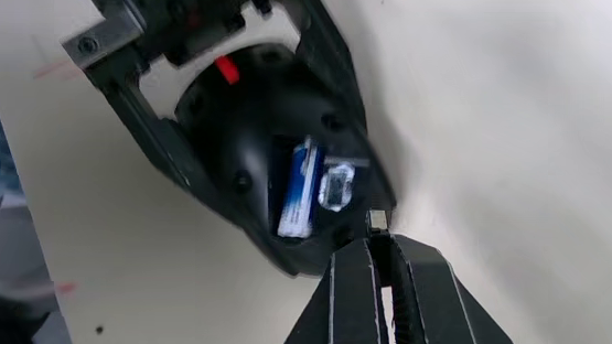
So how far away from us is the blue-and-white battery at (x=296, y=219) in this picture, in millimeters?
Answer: The blue-and-white battery at (x=296, y=219) sits about 163 millimeters away.
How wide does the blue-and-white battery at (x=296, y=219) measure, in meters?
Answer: 0.010 meters wide.
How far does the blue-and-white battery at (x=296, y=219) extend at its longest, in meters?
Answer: Around 0.037 meters, longest side.
